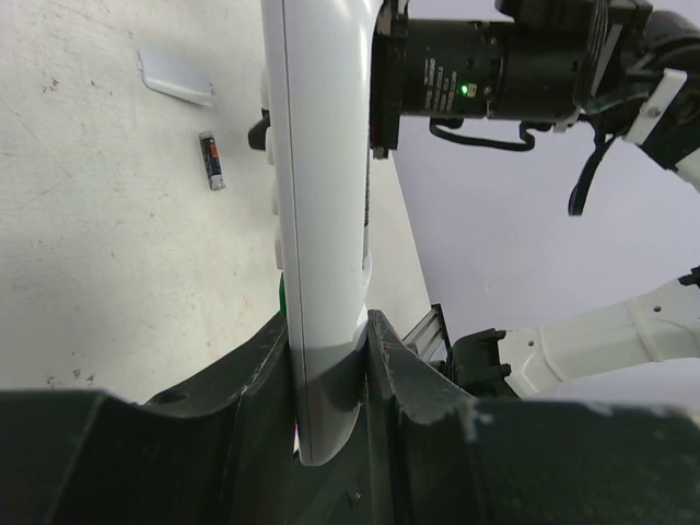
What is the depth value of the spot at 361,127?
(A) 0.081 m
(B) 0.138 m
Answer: (A) 0.081 m
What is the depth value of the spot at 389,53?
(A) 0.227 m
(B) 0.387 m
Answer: (A) 0.227 m
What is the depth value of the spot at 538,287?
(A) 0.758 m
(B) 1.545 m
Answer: (A) 0.758 m
